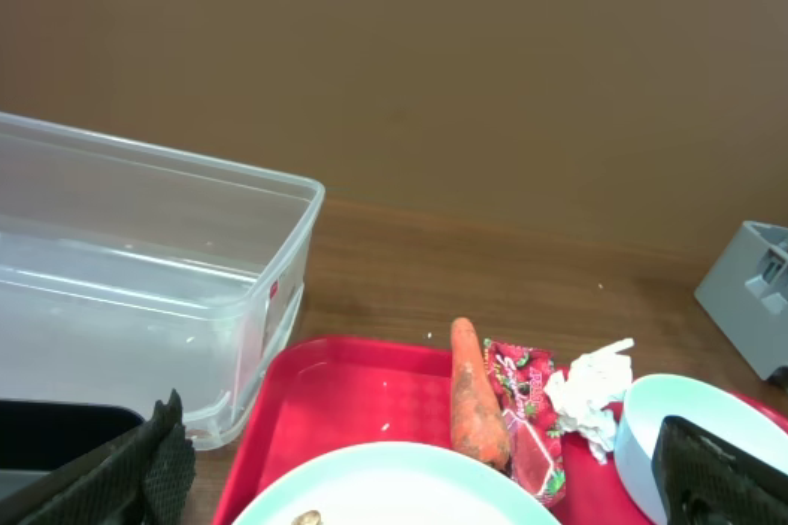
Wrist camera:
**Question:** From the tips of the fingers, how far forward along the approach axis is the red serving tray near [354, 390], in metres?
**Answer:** Roughly 0.194 metres.

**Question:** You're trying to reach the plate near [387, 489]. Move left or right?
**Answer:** Left.

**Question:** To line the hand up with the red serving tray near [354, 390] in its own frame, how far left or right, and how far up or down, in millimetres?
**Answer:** Left: 48 millimetres, down: 151 millimetres.

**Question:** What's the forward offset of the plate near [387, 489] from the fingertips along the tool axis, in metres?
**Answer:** Roughly 0.113 metres.

